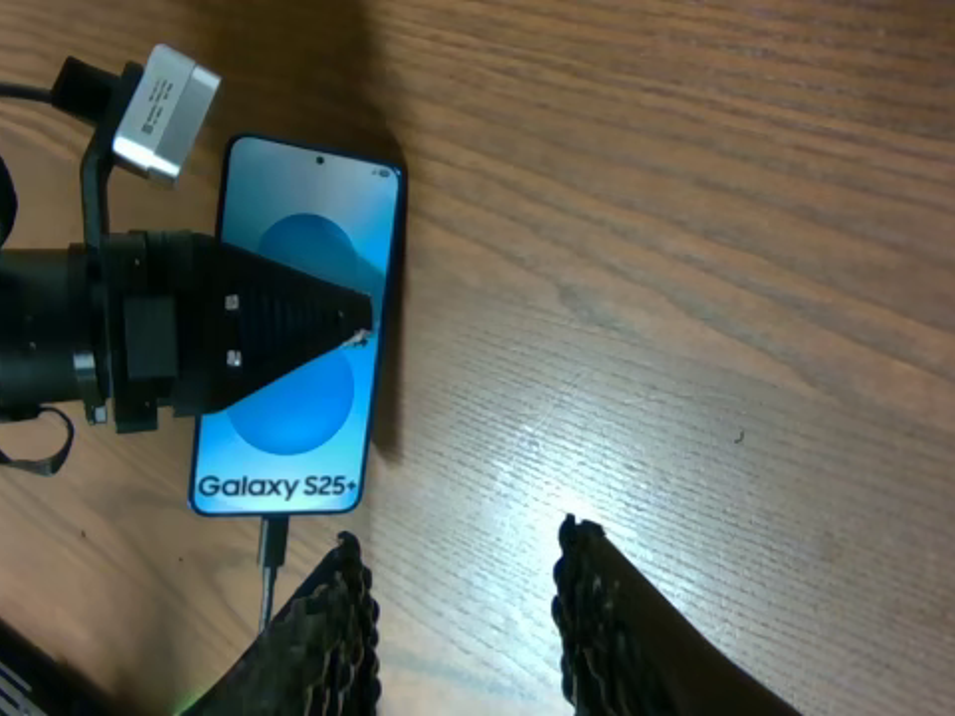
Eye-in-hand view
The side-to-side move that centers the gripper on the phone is 0.06 meters to the left.
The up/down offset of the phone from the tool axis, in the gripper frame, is 0.02 meters up.
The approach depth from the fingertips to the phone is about 0.20 meters.
